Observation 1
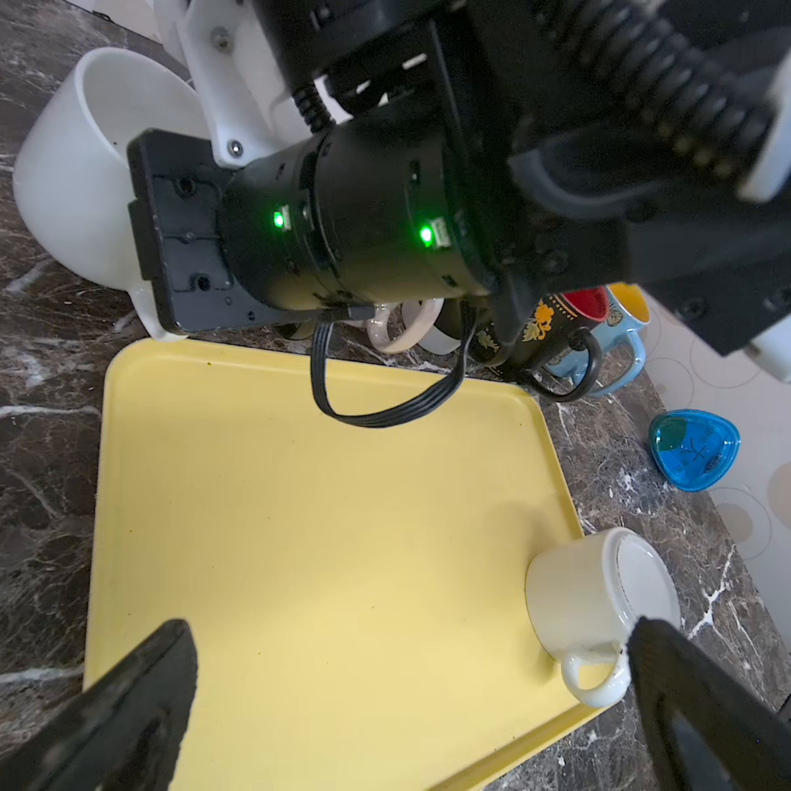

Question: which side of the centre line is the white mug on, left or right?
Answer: right

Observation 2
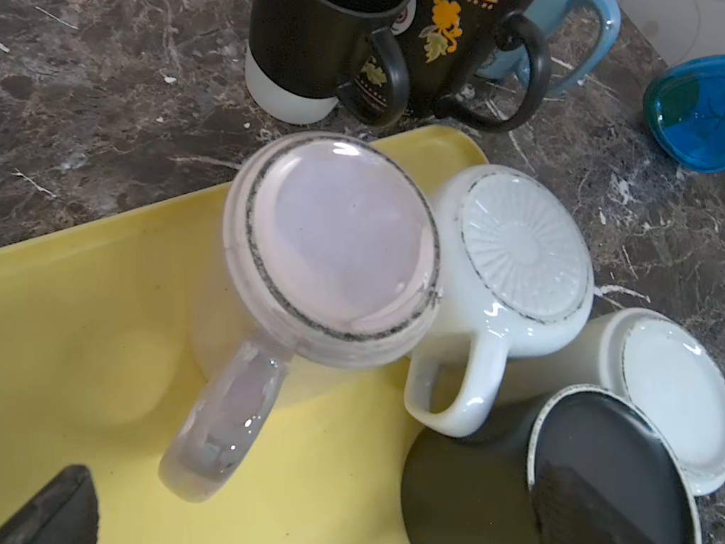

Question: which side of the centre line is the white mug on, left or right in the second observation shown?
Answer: right

